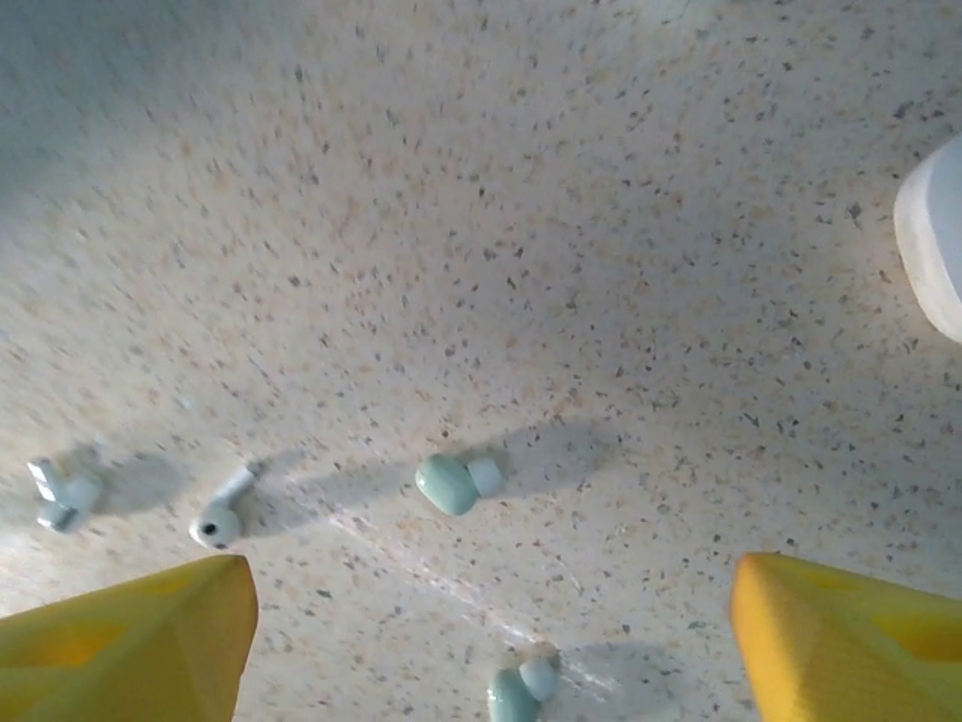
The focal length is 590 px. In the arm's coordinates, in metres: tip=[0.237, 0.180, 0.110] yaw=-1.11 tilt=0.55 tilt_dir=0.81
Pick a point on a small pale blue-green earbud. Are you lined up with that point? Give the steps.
Small pale blue-green earbud: pixel (448, 482)
Going straight down, the gripper lands at: (554, 492)
Offset right in the picture ≈ -0.031 m
Offset up in the picture ≈ 0.004 m
Picture right, in the arm's axes = (cos(yaw), sin(yaw)) = (cos(-1.11), sin(-1.11)) = (0.445, -0.896)
Picture up, in the arm's axes = (-sin(yaw), cos(yaw)) = (0.896, 0.445)
Move = offset right * picture right + offset up * picture up = -0.031 * (0.445, -0.896) + 0.004 * (0.896, 0.445) = (-0.010, 0.030) m
New position = tip + move = (0.237, 0.180) + (-0.010, 0.030) = (0.227, 0.210) m
Distance to move = sqrt((-0.010)^2 + 0.030^2) = 0.032 m
Lined up (within 0.02 m)? 0.032 >= 0.02, so no
